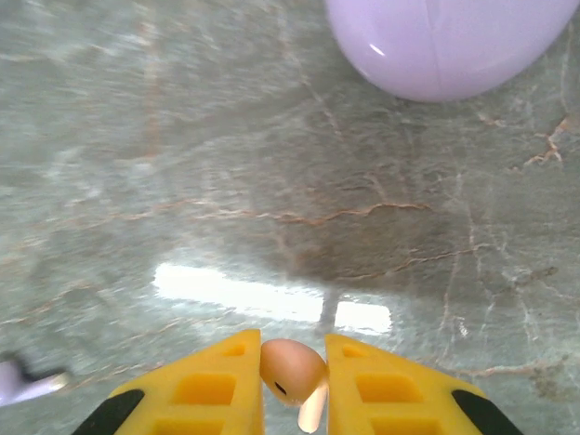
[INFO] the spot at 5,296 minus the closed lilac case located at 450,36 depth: 71 millimetres
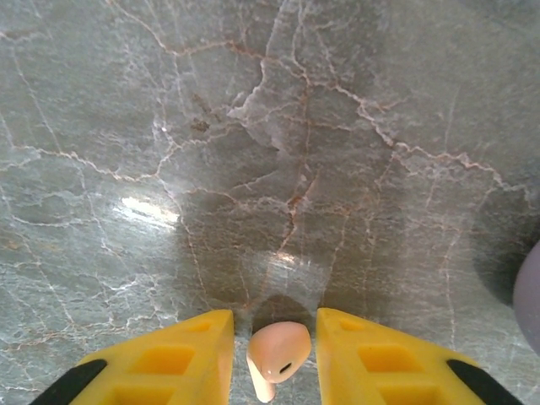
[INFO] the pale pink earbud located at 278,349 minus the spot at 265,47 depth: 25 millimetres
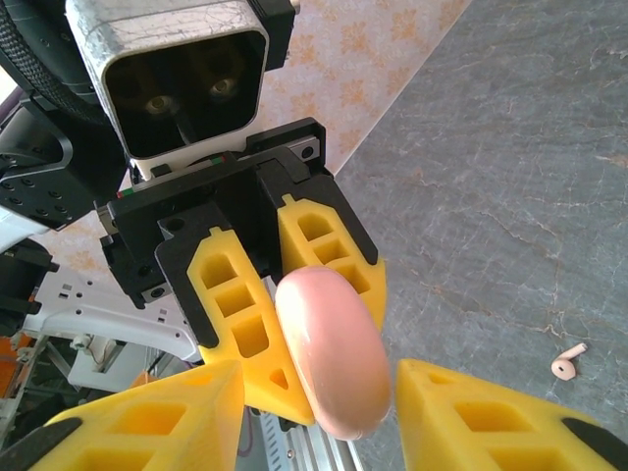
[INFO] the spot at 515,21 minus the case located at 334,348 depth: 417 millimetres
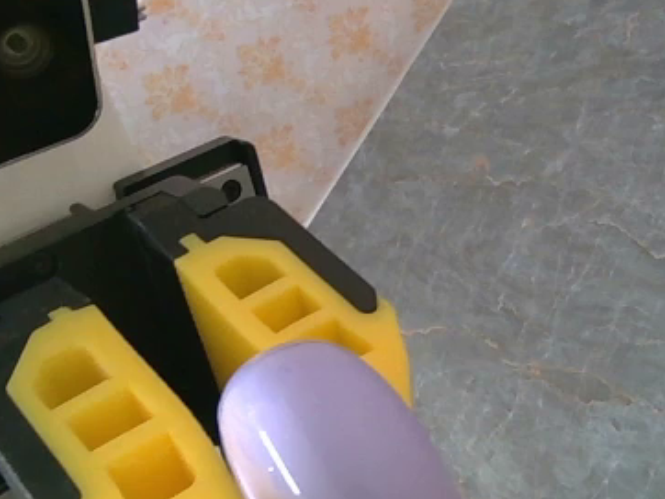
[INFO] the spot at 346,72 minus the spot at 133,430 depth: 644 millimetres
